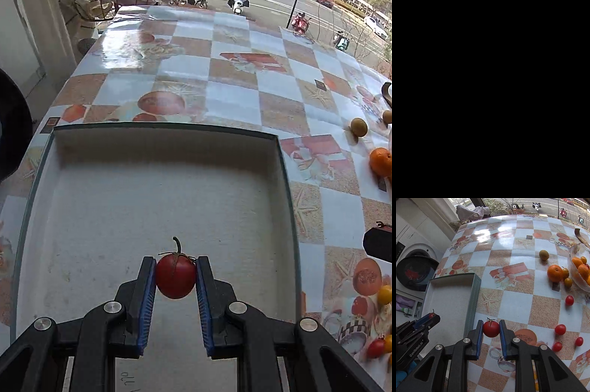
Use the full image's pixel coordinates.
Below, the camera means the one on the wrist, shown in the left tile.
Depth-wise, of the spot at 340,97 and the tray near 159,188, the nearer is the tray near 159,188.
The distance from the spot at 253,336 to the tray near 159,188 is 6.1 inches.
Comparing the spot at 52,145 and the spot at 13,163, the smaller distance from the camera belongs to the spot at 52,145.
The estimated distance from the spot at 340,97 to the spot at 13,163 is 30.1 inches.
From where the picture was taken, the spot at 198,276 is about 4.1 inches away.
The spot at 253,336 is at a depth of 2.5 inches.
